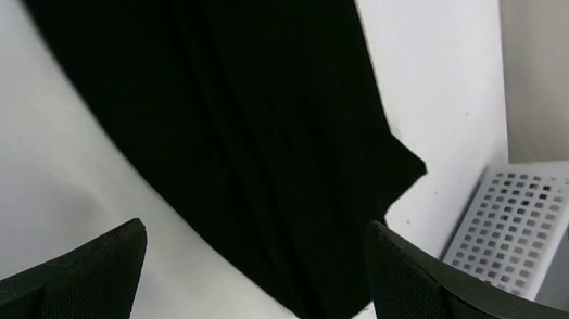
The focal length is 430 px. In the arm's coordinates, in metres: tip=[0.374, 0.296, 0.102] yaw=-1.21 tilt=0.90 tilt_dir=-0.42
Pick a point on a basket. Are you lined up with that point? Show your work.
Basket: at (525, 204)
Where the gripper would land if lowered straight down: (149, 179)
Gap right in the picture ≈ 0.381 m
Gap up in the picture ≈ -0.090 m
Picture right, in the arm's axes = (cos(yaw), sin(yaw)) = (cos(-1.21), sin(-1.21)) = (0.353, -0.936)
Picture up, in the arm's axes = (-sin(yaw), cos(yaw)) = (0.936, 0.353)
Move = gap right * picture right + gap up * picture up = 0.381 * (0.353, -0.936) + (-0.090) * (0.936, 0.353) = (0.050, -0.388) m
New position = tip + move = (0.374, 0.296) + (0.050, -0.388) = (0.424, -0.092) m
Distance to move = sqrt(0.050^2 + (-0.388)^2) = 0.391 m
Lined up (within 0.02 m)? 0.391 >= 0.02, so no
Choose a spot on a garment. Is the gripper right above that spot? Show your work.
Garment: at (206, 36)
Where the gripper would land if lowered straight down: (149, 179)
Gap right in the picture ≈ 0.025 m
Gap up in the picture ≈ 0.066 m
Picture right, in the arm's axes = (cos(yaw), sin(yaw)) = (cos(-1.21), sin(-1.21)) = (0.353, -0.936)
Picture up, in the arm's axes = (-sin(yaw), cos(yaw)) = (0.936, 0.353)
Move = gap right * picture right + gap up * picture up = 0.025 * (0.353, -0.936) + 0.066 * (0.936, 0.353) = (0.071, 0.000) m
New position = tip + move = (0.374, 0.296) + (0.071, 0.000) = (0.445, 0.296) m
Distance to move = sqrt(0.071^2 + 0.000^2) = 0.071 m
Lined up (within 0.02 m)? 0.071 >= 0.02, so no
